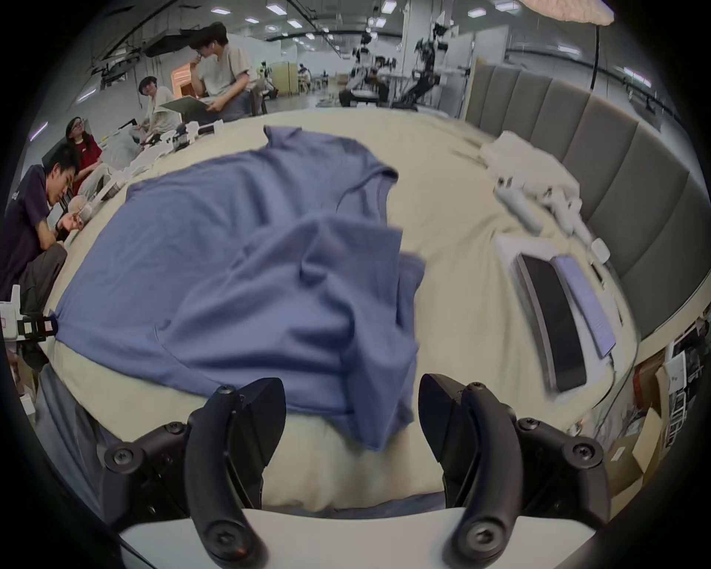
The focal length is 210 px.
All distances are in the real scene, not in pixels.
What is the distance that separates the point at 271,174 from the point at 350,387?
331mm

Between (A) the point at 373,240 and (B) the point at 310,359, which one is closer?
(B) the point at 310,359

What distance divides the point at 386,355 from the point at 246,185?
31.6 centimetres

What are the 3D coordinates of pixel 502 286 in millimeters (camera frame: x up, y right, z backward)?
(-1, 155, -187)

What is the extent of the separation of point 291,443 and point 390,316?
11.3cm

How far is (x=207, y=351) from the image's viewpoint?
0.435ft

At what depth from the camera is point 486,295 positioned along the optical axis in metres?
0.18

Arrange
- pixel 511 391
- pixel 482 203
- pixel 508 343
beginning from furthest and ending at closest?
pixel 482 203, pixel 508 343, pixel 511 391

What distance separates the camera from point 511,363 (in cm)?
14.1

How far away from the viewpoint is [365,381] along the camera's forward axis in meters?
0.12

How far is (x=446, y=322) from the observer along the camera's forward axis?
16.4 centimetres

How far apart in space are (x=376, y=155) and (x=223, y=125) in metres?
0.82

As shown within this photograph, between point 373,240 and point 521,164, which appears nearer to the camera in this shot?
point 373,240

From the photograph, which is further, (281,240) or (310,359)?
(281,240)

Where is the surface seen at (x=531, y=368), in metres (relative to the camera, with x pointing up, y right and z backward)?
(-0.076, 0.159, -0.137)

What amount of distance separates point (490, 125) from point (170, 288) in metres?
1.06

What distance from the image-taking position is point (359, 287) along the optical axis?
15.6cm

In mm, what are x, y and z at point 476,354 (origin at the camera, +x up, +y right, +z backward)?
(-57, 98, -148)

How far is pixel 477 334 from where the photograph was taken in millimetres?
158

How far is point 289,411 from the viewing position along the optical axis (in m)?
0.12

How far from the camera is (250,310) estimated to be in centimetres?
15.4

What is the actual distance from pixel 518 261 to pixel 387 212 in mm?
168

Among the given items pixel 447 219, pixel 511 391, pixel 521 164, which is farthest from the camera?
pixel 521 164
